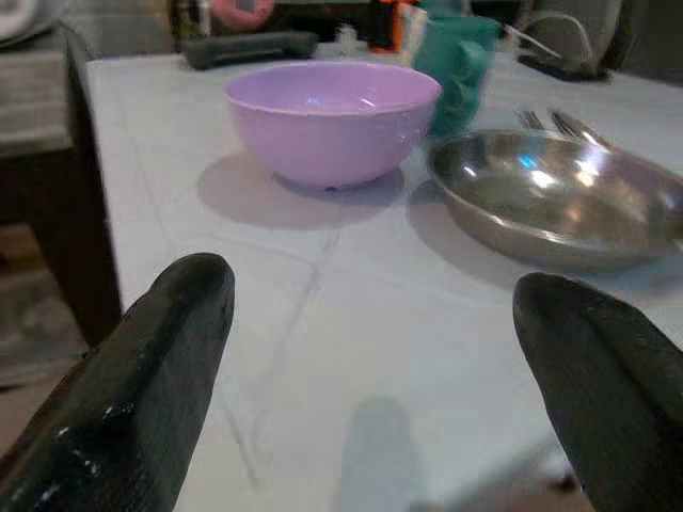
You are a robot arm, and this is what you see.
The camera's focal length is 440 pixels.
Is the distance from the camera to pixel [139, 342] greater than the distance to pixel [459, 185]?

nope

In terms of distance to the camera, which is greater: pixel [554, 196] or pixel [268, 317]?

pixel [554, 196]

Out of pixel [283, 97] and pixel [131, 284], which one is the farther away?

pixel [283, 97]

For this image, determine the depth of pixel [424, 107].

25.4 cm

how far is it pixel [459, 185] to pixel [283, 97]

15.0 cm

